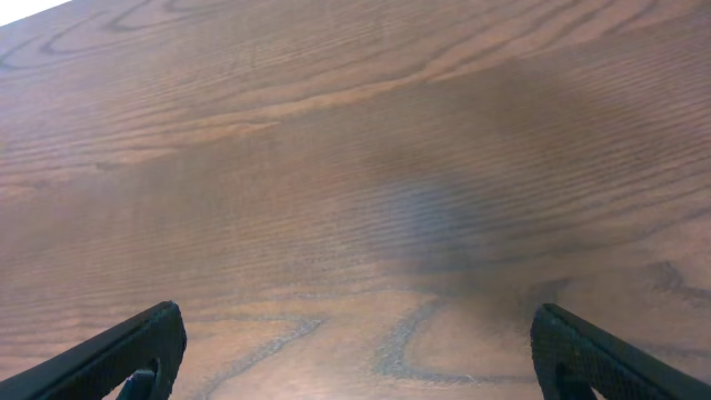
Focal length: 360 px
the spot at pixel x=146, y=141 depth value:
36.9 centimetres
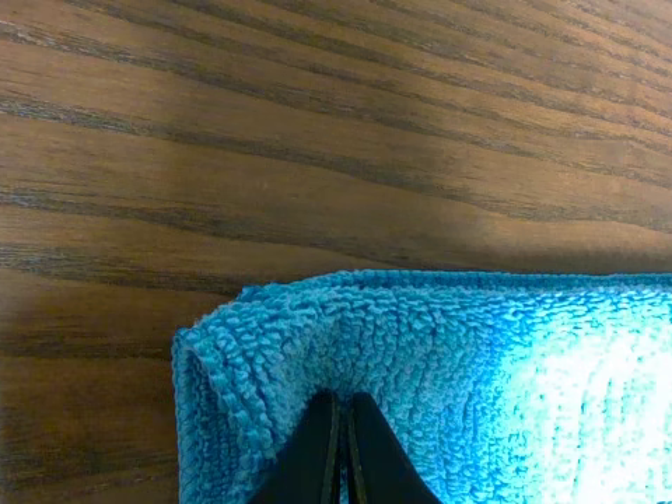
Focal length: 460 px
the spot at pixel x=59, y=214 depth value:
7.8 centimetres
